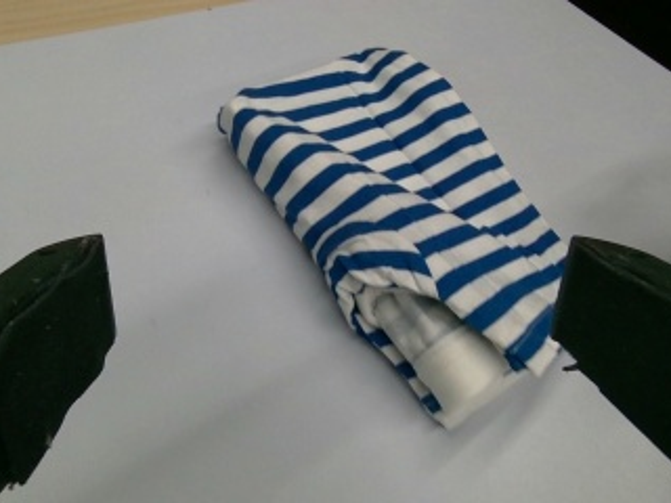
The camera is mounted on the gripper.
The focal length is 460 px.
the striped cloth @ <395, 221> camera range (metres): 0.214
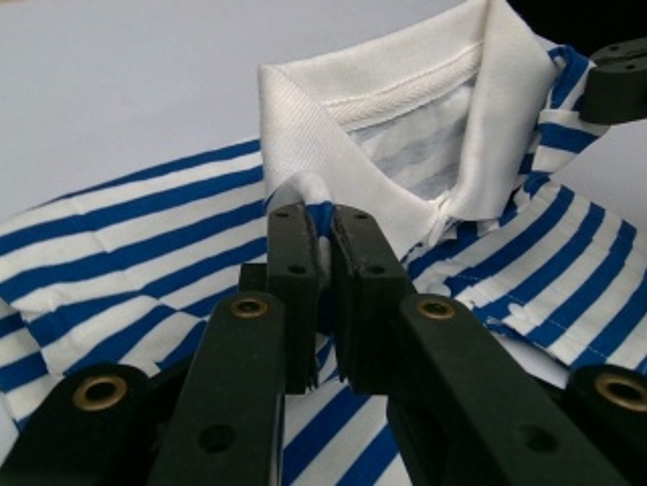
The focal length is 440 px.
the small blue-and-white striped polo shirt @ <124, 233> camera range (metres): 0.171
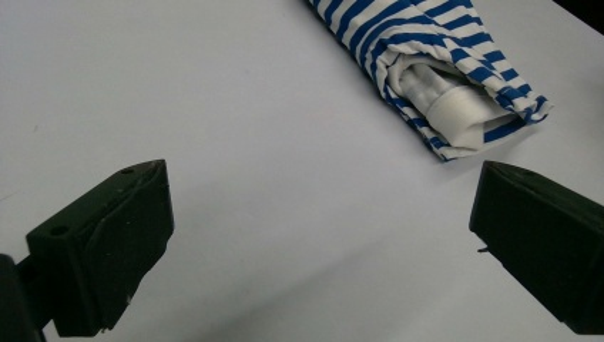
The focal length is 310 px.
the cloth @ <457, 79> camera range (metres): 0.196
